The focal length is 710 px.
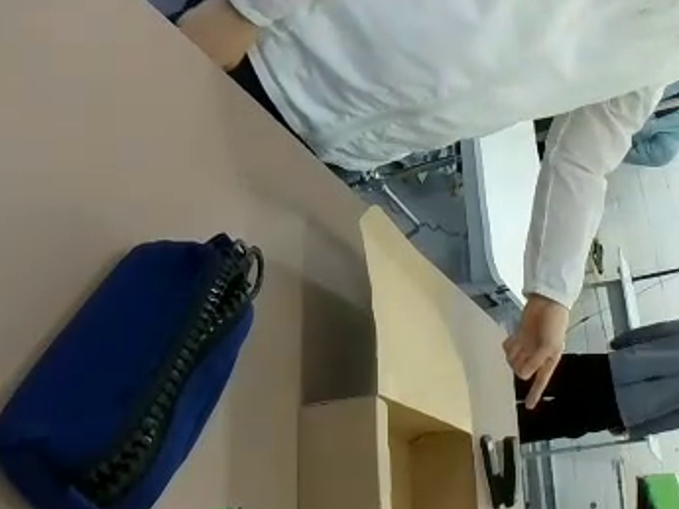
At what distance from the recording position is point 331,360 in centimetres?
72.3

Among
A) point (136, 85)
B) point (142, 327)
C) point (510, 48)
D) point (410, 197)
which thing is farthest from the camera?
point (410, 197)

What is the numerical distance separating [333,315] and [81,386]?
0.397 metres

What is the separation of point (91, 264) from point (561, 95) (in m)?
0.566

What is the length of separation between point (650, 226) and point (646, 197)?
23.1 centimetres

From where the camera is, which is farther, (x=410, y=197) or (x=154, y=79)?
(x=410, y=197)

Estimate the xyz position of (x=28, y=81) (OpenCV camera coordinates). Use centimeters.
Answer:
(-21.2, -11.8, 44.5)

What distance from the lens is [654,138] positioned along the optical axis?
2.713 metres

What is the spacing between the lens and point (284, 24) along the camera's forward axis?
756mm

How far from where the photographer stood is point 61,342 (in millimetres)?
405

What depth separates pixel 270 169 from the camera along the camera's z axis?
0.694m

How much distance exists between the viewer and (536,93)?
2.569 ft

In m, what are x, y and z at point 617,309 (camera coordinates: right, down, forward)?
(1.491, 0.288, 3.635)

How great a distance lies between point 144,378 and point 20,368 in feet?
0.297

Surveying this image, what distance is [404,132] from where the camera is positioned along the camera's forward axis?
2.826 feet

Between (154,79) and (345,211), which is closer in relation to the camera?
(154,79)

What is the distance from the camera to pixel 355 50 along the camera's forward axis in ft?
2.475

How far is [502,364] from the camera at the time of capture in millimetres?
1231

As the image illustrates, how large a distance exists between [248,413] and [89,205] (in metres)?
0.222

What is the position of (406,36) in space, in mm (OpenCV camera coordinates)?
(66, -229, 722)

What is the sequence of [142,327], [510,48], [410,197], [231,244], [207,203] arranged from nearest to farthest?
[142,327]
[231,244]
[207,203]
[510,48]
[410,197]

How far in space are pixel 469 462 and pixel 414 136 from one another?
40.2 centimetres

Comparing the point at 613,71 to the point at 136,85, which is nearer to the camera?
the point at 136,85
